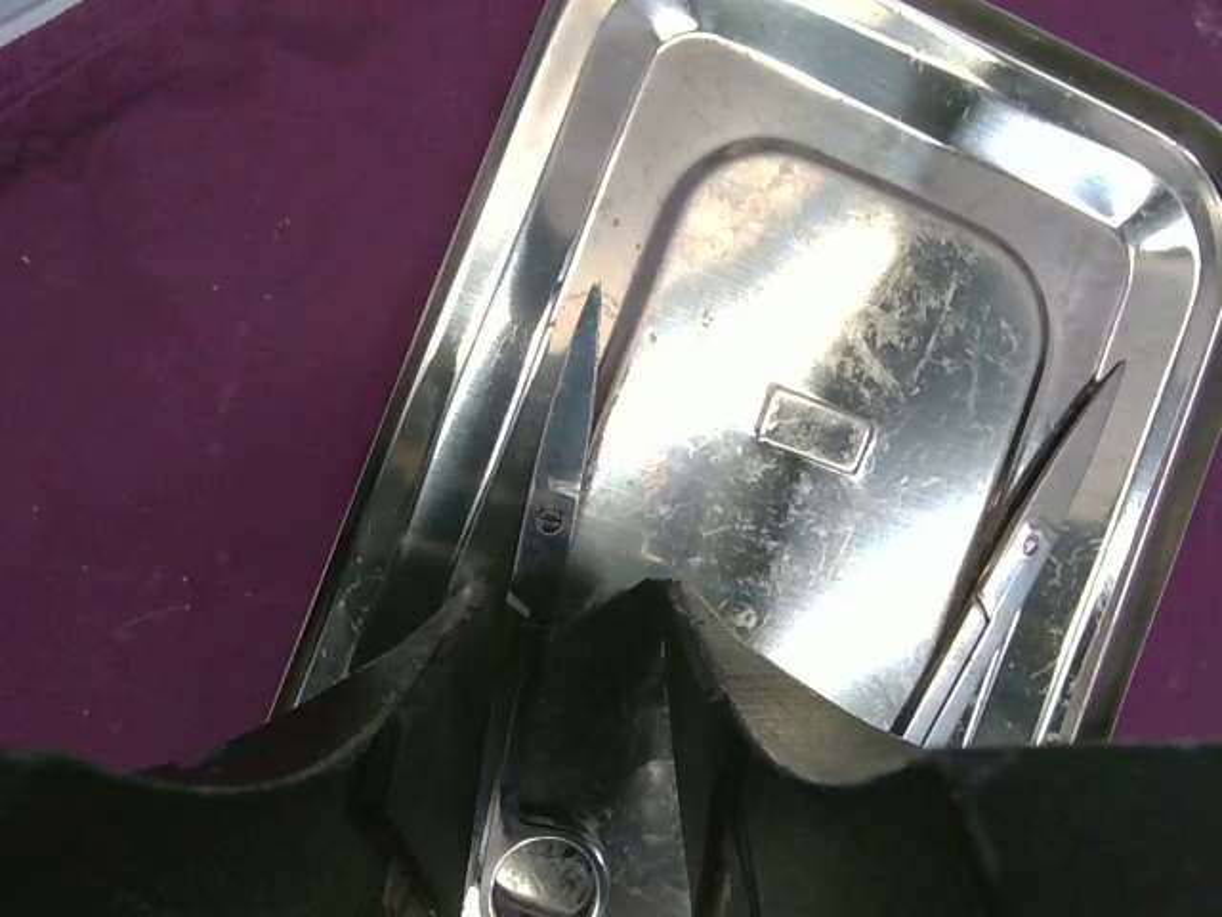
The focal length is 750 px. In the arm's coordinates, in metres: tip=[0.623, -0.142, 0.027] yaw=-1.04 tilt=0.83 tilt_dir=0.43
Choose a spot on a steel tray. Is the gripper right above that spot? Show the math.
Steel tray: at (871, 230)
Spot straight below the gripper: (580, 584)
Gap right in the image ≈ 0.062 m
Gap up in the image ≈ 0.074 m
Image right, in the arm's axes = (cos(yaw), sin(yaw)) = (cos(-1.04), sin(-1.04)) = (0.506, -0.862)
Image up, in the arm's axes = (-sin(yaw), cos(yaw)) = (0.862, 0.506)
Move = gap right · image right + gap up · image up = 0.062 · (0.506, -0.862) + 0.074 · (0.862, 0.506) = (0.095, -0.016) m
Target = tip + move = (0.623, -0.142) + (0.095, -0.016) = (0.718, -0.158) m
Distance to move = √(0.095² + (-0.016)²) = 0.096 m
Lined up (within 0.02 m)? 0.096 ≥ 0.02, so no
